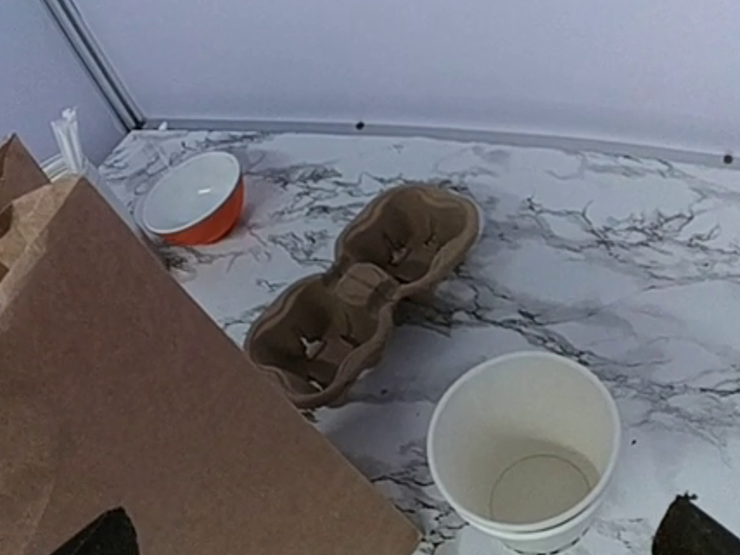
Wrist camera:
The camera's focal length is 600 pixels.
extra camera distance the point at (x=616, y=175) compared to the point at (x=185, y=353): 317 millimeters.
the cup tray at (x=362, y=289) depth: 448 millimeters.
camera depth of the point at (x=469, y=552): 346 millimeters.
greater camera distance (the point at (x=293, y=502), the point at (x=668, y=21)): The point at (x=668, y=21).
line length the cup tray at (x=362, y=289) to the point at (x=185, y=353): 269 millimeters.
